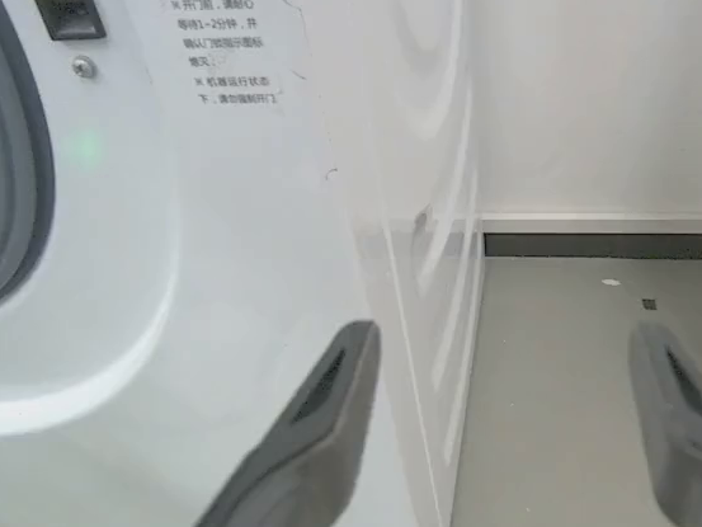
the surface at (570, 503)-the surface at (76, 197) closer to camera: the surface at (76, 197)
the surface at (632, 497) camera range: 55.0 centimeters
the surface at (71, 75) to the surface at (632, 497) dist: 55.0 centimeters
